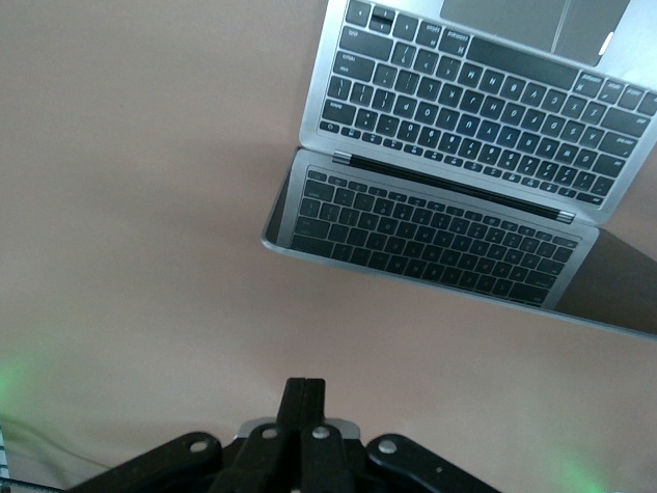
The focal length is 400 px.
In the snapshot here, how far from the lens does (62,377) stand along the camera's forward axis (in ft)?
1.54

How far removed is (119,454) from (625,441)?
2.167 feet

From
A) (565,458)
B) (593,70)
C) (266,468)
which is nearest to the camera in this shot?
(266,468)

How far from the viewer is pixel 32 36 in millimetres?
317

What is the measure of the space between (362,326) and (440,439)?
0.678 feet

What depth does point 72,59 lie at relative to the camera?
0.32m

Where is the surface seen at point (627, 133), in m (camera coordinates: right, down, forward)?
(0.257, -0.097, 0.343)

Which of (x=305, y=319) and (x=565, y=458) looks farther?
(x=565, y=458)

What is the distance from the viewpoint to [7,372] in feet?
1.53

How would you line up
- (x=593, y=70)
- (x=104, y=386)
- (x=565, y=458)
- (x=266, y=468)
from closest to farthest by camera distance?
(x=266, y=468) → (x=593, y=70) → (x=104, y=386) → (x=565, y=458)

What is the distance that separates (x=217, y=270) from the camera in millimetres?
406

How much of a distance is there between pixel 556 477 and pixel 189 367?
0.51 m

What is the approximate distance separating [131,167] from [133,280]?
0.12 m

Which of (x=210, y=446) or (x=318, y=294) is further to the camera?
(x=318, y=294)

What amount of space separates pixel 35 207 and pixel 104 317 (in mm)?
130

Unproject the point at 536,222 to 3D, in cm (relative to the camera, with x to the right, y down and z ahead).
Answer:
(18.7, -2.1, 36.0)

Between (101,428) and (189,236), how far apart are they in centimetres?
30.8

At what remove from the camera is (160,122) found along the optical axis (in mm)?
345

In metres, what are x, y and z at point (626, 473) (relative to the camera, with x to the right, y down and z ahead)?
(0.405, 0.309, 0.539)

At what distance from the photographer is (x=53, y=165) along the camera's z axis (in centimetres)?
36.1

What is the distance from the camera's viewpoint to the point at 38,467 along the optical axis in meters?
0.54

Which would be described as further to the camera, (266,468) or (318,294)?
(318,294)

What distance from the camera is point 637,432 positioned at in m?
0.50
